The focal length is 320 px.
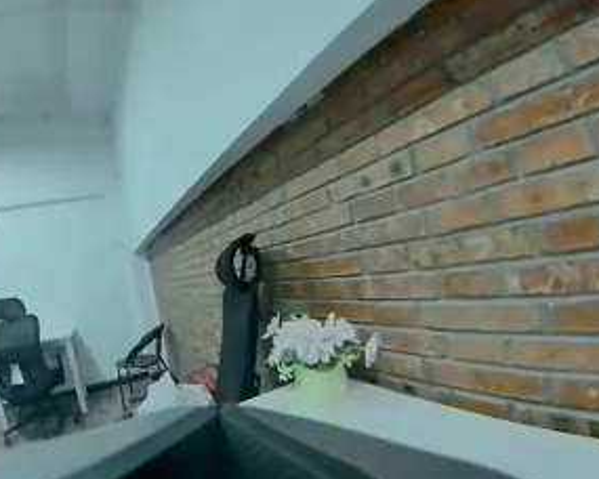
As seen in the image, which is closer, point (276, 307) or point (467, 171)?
point (467, 171)

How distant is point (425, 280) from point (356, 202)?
23.5 centimetres

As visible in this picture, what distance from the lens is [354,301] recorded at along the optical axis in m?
0.79

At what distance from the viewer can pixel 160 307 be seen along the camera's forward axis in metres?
2.87

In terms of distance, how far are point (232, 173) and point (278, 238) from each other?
1.260ft

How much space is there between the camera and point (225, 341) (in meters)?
1.07

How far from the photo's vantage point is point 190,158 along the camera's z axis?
1.19 m

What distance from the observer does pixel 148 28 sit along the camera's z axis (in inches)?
56.37

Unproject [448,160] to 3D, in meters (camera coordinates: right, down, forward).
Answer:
(0.268, -0.138, 0.558)

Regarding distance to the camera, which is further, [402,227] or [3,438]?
[3,438]

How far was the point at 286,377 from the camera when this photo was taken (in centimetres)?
62.7

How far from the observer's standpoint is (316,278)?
0.90 metres

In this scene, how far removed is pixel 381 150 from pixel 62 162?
3531 mm

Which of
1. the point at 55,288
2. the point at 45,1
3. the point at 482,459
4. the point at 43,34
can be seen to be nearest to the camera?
the point at 482,459

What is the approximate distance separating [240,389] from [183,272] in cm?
140.1

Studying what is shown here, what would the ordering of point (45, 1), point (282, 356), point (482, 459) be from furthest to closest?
point (45, 1), point (282, 356), point (482, 459)

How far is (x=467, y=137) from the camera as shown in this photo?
20.56 inches

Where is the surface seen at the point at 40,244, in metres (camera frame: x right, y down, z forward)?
(-2.635, 0.041, 2.557)

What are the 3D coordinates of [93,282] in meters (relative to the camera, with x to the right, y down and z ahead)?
(-2.115, 0.454, 2.799)

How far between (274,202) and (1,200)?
330.9cm

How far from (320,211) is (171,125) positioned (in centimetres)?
91.2

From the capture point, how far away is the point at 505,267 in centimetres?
50.1

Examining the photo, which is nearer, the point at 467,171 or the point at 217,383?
the point at 467,171
